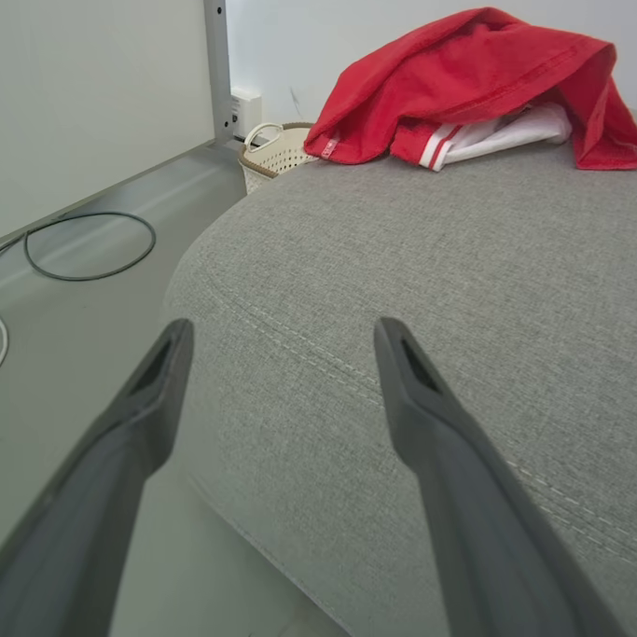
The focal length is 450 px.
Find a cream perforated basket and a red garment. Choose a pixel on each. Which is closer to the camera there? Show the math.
Cream perforated basket: at (275, 155), depth ≈ 82.8 cm
Red garment: at (478, 64), depth ≈ 28.7 cm
Depths: 28.7 < 82.8
Closer to the camera: red garment
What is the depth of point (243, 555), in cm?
39.6
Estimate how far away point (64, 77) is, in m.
0.614
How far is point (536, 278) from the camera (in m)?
0.226
